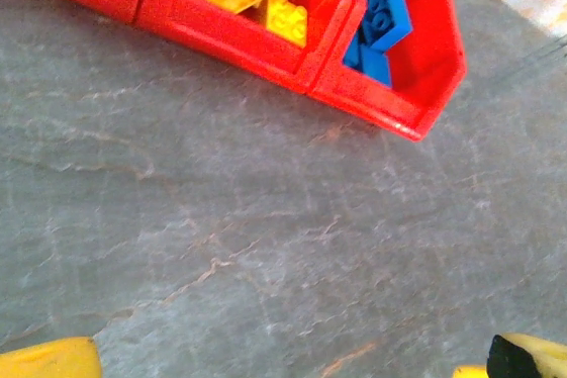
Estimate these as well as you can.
The real-world width of the yellow brick near (285, 17) is close to 3.0 centimeters.
The scene depth at the yellow brick near (285, 17) is 27.2 centimeters.
